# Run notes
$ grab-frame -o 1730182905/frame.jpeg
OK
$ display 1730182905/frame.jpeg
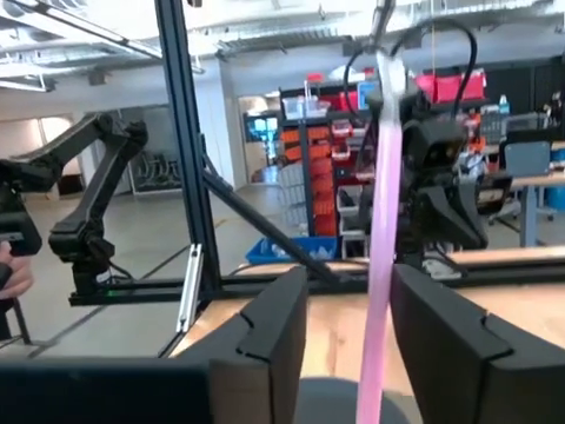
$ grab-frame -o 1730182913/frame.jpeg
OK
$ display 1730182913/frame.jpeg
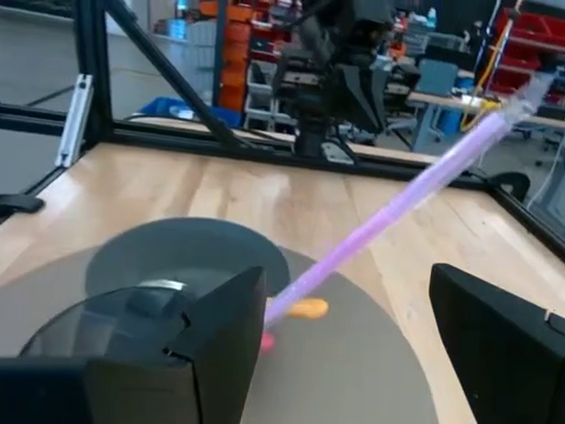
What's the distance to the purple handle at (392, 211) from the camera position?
The camera is 0.14 metres from the purple handle at (392, 211).
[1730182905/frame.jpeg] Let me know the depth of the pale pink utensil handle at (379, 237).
About 0.12 metres from the camera.
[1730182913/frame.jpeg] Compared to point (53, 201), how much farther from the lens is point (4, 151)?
The gap is 2.27 metres.
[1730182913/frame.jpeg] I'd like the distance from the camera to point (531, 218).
0.63 metres, roughly.
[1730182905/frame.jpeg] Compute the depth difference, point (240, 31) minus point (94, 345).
Point (240, 31) sits 2.28 metres further back.
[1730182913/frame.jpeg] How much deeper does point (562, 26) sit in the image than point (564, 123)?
Point (562, 26) sits 2.10 metres further back.
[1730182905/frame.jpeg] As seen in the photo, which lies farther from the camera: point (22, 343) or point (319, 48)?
Point (319, 48), it's more distant.
